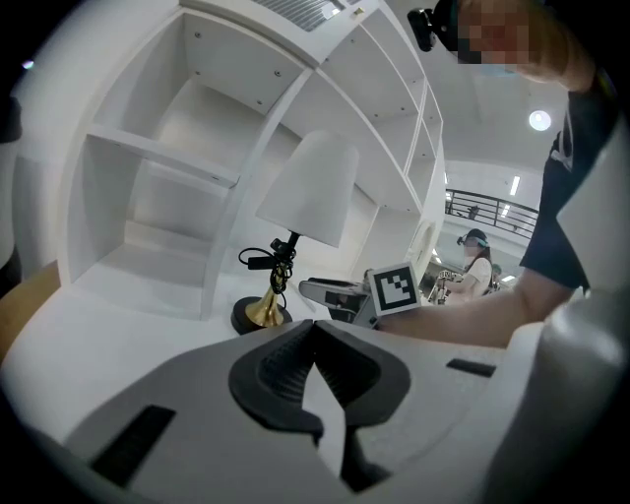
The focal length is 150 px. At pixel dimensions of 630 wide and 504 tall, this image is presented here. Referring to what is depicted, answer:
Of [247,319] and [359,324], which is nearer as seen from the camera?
[359,324]

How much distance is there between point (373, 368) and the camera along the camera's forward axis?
0.179ft

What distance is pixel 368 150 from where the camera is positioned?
1.206ft

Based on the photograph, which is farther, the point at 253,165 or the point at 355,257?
the point at 355,257

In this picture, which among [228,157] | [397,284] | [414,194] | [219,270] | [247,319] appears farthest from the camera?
[414,194]

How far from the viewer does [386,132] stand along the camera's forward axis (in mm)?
488

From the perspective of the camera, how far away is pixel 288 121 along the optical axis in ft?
1.18

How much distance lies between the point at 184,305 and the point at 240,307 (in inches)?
4.34

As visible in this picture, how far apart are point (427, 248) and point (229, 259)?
1951mm

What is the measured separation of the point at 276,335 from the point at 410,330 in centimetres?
17.2

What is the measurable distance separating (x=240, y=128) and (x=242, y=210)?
0.25 meters

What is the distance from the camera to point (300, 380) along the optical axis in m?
0.08

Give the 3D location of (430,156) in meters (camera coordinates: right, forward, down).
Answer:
(0.590, 0.569, -0.488)

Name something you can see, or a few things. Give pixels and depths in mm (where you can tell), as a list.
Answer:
- lamp (313, 187): 199 mm
- person (477, 255)

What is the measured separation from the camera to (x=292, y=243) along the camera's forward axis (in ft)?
0.89

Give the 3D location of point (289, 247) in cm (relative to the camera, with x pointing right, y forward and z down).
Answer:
(-4.7, 26.9, -0.6)

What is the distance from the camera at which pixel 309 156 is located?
20.1 centimetres

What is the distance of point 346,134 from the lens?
0.34 m
